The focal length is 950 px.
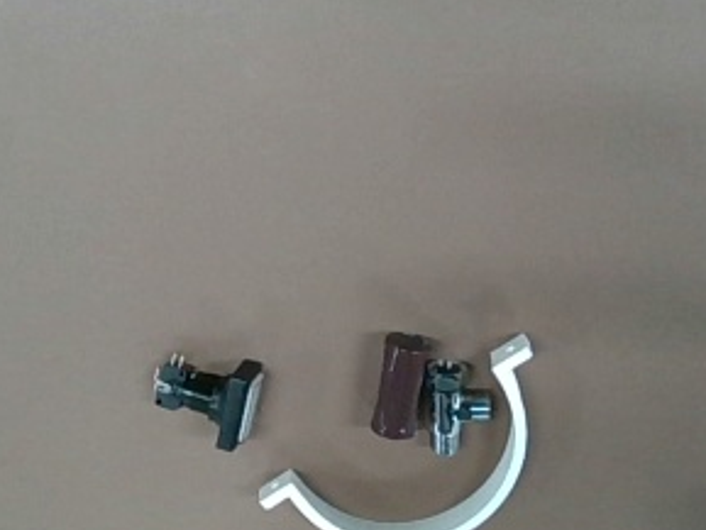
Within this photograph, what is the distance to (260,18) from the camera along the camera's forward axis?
21.40 inches

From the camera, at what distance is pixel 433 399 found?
58.9 centimetres

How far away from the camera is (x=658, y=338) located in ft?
1.95

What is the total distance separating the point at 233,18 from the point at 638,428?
0.36 m

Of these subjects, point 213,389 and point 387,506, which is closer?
point 213,389

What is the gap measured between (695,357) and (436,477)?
0.18 meters

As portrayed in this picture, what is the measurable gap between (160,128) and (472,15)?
19.4 cm

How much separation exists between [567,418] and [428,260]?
140mm

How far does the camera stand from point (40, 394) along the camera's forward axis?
610 millimetres

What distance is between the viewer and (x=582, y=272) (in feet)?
1.91

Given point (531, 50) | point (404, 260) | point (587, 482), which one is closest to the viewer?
point (531, 50)

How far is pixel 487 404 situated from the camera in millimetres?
592

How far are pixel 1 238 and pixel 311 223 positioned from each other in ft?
0.63

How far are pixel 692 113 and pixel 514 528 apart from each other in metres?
0.29

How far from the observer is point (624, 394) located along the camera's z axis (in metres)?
0.60

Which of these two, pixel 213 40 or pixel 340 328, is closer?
pixel 213 40

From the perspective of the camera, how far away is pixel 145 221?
1.894 feet

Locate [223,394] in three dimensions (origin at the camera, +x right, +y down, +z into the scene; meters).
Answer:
(-0.080, 0.080, 0.584)

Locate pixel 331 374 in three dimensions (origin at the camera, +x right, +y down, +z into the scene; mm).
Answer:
(-14, 70, 603)

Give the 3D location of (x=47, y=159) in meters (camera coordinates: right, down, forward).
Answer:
(-0.184, -0.063, 0.568)

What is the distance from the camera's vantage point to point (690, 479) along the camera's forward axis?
2.035ft

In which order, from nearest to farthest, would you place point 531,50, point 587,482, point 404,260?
point 531,50, point 404,260, point 587,482

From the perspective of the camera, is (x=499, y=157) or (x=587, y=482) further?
(x=587, y=482)
